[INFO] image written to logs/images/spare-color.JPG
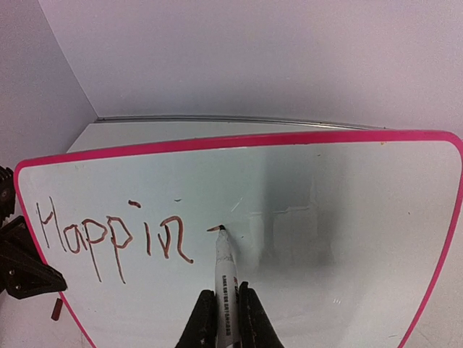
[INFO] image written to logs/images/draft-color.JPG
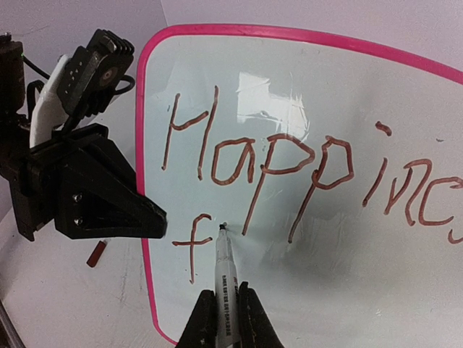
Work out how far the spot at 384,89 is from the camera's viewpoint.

90mm from the camera.

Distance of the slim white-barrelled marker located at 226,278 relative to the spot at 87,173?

Approximately 107mm.

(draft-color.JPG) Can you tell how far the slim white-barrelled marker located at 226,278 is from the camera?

I'd estimate 95mm.

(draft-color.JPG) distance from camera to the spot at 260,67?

Its depth is about 108mm.

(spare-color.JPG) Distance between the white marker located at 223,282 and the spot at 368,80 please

I get 492mm.

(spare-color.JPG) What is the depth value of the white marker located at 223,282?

Depth: 95mm.

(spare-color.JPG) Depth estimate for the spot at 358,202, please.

Close to 128mm.

